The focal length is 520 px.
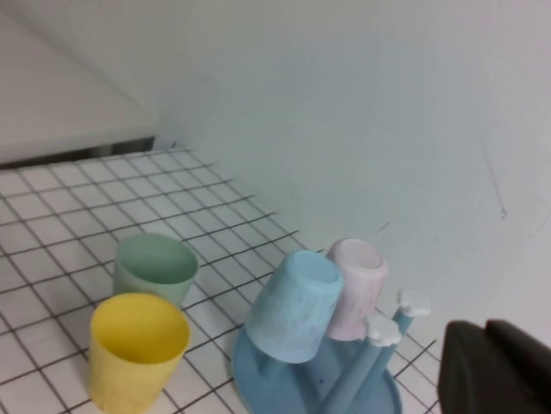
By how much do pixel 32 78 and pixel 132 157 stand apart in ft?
0.848

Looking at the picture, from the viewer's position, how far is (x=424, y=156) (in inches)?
23.91

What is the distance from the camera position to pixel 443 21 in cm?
55.5

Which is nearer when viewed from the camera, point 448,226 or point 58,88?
point 448,226

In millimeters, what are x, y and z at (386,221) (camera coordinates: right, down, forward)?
(142, 4, 660)

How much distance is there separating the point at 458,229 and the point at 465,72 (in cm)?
17.5

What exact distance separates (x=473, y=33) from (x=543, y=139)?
0.129m

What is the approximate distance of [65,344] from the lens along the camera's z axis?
477 millimetres

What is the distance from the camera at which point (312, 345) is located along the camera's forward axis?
46.9 cm

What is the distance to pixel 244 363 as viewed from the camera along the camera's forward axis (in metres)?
0.522

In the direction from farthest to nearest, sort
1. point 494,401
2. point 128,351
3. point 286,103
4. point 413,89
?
point 286,103 > point 413,89 > point 128,351 > point 494,401

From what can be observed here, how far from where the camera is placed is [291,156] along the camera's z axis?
2.387 ft

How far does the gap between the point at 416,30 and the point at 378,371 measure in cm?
36.3

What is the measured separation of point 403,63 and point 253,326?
1.119 ft

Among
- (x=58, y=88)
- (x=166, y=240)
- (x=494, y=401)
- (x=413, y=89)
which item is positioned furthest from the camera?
(x=58, y=88)

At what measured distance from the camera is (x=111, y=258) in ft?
1.919

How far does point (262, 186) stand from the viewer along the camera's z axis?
0.775m

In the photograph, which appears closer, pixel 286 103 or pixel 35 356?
pixel 35 356

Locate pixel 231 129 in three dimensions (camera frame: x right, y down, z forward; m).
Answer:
(-0.064, -0.133, 0.786)

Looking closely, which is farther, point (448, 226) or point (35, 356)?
point (448, 226)

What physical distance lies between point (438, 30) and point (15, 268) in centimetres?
50.2

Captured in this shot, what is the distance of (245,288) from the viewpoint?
618 mm

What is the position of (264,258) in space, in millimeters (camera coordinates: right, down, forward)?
(-12, 52, 675)
